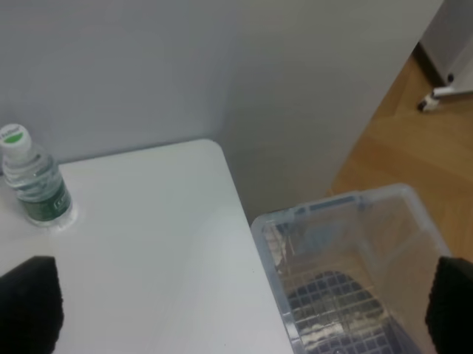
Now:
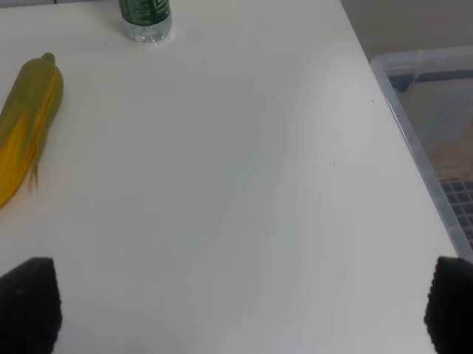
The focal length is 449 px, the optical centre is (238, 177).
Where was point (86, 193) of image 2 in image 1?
out of view
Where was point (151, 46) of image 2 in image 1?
[55, 229]
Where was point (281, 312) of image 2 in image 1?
out of view
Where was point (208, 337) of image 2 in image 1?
out of view
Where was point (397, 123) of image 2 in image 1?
[277, 294]
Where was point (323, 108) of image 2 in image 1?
[216, 285]
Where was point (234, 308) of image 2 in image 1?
out of view
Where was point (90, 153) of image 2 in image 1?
out of view
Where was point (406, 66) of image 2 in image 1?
[283, 221]
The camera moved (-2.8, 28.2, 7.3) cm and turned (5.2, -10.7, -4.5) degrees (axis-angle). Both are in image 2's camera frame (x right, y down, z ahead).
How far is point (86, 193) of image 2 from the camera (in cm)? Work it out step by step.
Same point in image 1: out of view, so can't triangulate
Estimated depth ≈ 43.8 cm
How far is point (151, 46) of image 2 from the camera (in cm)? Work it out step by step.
Same point in image 1: (55, 229)
Lens distortion: small
Without the rotation = (55, 229) rotated by (-5.2, 10.7, 4.5) degrees = (140, 256)
Parallax in y = 256 − 46 = 210 px
Pixels from centre = 256 − 177 = 79 px
Depth = (focal length × move down − pixels from centre × move ahead) / parallax = (449 × 28.2 − 79 × 7.3) / 210 = (12661.8 − 576.7) / 210 = 12085.1 / 210 = 57.5 cm
